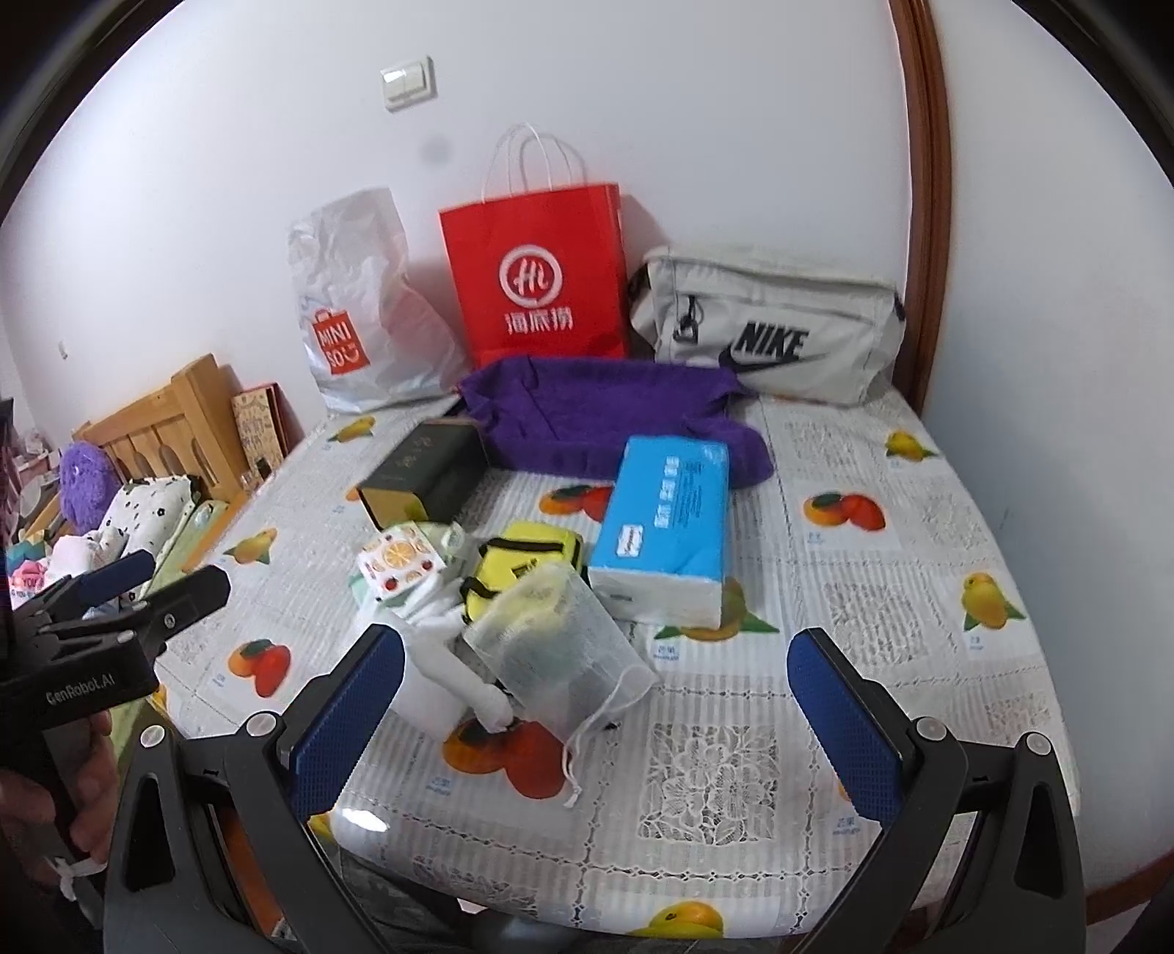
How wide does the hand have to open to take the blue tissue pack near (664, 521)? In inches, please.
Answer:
Around 3.4in, I'd say.
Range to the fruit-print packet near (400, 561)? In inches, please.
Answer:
Looks like 13.0in.
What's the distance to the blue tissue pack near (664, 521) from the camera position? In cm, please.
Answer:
Around 30.7cm.
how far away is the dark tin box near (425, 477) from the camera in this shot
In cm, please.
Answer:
Its depth is about 37.6cm.
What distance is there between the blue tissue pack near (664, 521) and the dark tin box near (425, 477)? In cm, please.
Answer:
21.1cm
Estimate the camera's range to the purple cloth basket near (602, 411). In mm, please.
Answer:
547mm.
